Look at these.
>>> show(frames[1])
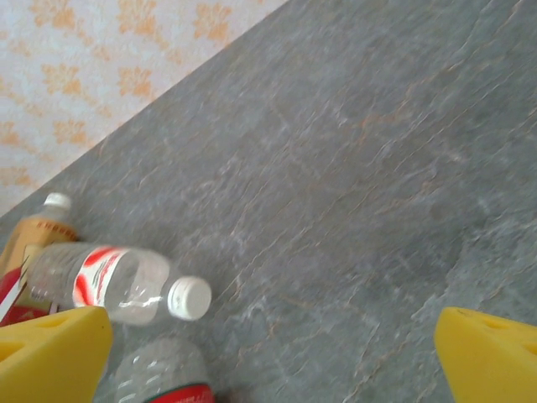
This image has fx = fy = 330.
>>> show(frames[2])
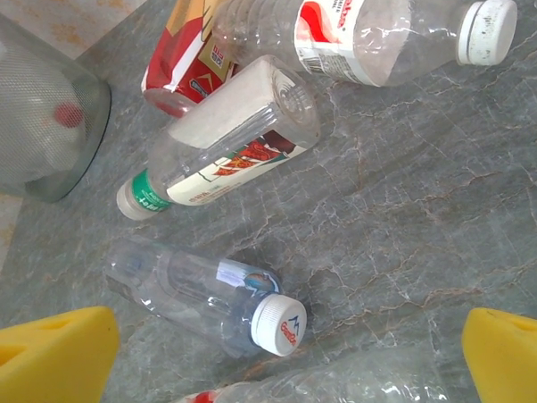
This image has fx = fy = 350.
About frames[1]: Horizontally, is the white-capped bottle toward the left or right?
Left.
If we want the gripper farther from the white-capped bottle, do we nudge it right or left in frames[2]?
Left.
